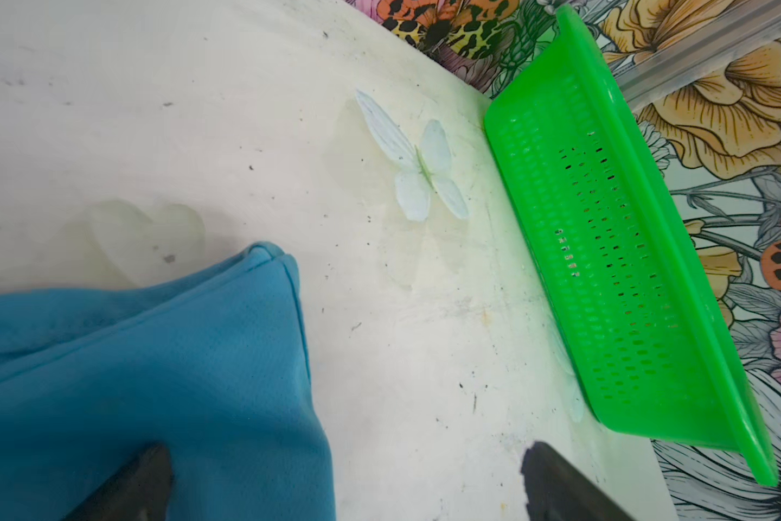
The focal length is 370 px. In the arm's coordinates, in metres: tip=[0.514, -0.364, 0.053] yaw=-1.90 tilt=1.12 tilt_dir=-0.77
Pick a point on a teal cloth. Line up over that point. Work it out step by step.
Teal cloth: at (5, 398)
Spot straight below the gripper: (268, 469)
Offset right in the picture ≈ -0.070 m
Offset up in the picture ≈ 0.014 m
Picture right, in the arm's axes = (cos(yaw), sin(yaw)) = (cos(-1.90), sin(-1.90)) = (-0.323, -0.946)
Picture up, in the arm's axes = (-sin(yaw), cos(yaw)) = (0.946, -0.323)
Move = offset right × picture right + offset up × picture up = -0.070 × (-0.323, -0.946) + 0.014 × (0.946, -0.323) = (0.036, 0.062) m
Goal = tip + move = (0.514, -0.364) + (0.036, 0.062) = (0.550, -0.302) m
Distance to move = √(0.036² + 0.062²) = 0.072 m
Lined up to begin with (within 0.02 m)? 0.072 ≥ 0.02, so no
